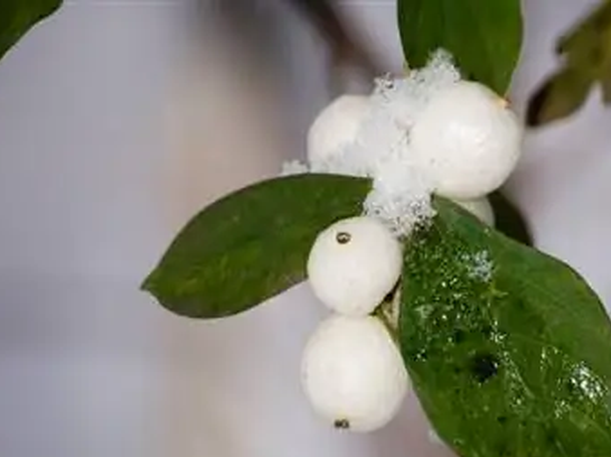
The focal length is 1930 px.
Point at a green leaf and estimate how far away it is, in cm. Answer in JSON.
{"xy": [516, 369], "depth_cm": 18.1}
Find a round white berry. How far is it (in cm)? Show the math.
Location: (353, 373)
Edges: (333, 317), (373, 429)
Apparent span = √((373 - 333)² + (429 - 317)²) = 119 px
Real span ≈ 1.2 cm
Distance from the camera = focal length × real span / apparent span = 1930 × 1.2 / 119 = 19.5 cm
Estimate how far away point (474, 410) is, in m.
0.180
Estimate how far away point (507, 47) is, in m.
0.197
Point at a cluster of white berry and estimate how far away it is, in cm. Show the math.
Location: (367, 248)
Edges: (324, 418), (447, 56)
Apparent span = √((447 - 324)² + (418 - 56)²) = 382 px
Real span ≈ 3.8 cm
Distance from the camera = focal length × real span / apparent span = 1930 × 3.8 / 382 = 19.2 cm
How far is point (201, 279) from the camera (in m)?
0.194
